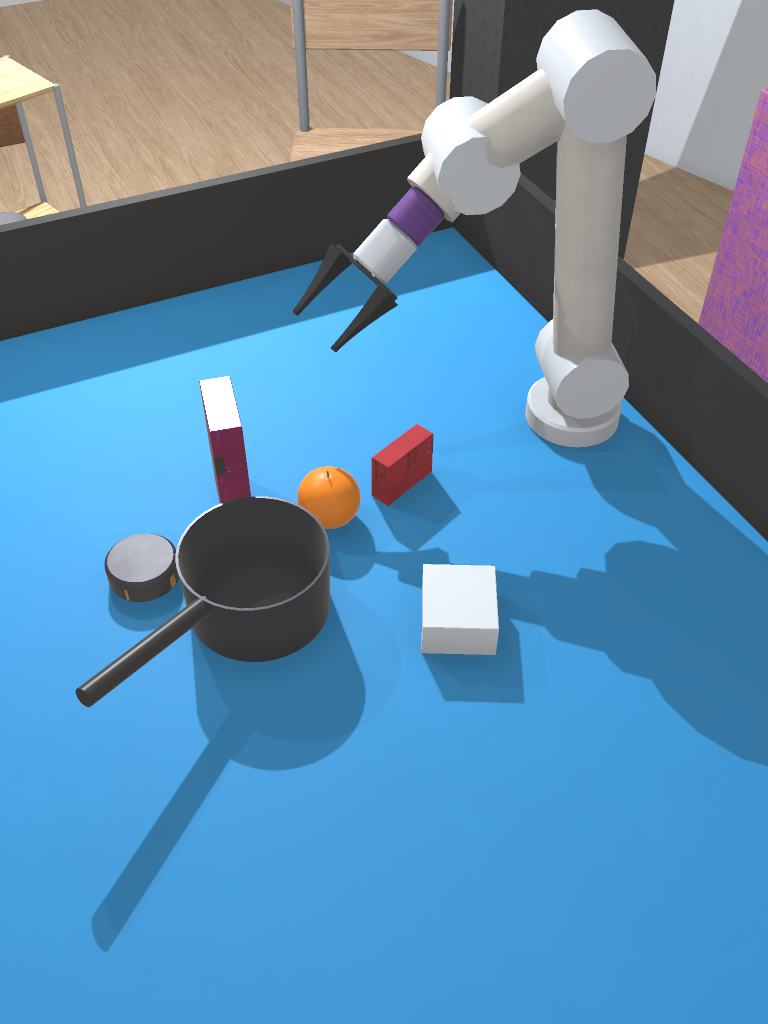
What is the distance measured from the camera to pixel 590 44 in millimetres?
1025

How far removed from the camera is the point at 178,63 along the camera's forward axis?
4308mm

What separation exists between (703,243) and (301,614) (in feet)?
8.78

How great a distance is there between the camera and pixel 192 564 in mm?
1178

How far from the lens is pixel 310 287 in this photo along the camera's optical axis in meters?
1.26

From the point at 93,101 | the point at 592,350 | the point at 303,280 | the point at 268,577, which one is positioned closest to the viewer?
the point at 268,577

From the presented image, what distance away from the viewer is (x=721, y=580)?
4.004 ft

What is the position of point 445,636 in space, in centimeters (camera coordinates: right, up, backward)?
(6.8, -13.7, -112.0)

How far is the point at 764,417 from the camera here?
120.3cm

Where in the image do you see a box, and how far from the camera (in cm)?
(459,609), 112.7 cm

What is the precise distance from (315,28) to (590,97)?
6.172 feet

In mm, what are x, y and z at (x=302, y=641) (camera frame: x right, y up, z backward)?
(-92, -145, -1141)

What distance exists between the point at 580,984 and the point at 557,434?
2.327 feet

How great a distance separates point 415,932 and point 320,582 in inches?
14.53

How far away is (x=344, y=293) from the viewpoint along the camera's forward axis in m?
1.64

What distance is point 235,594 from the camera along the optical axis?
1.20 m

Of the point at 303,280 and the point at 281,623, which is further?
the point at 303,280

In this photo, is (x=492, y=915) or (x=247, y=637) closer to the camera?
(x=492, y=915)
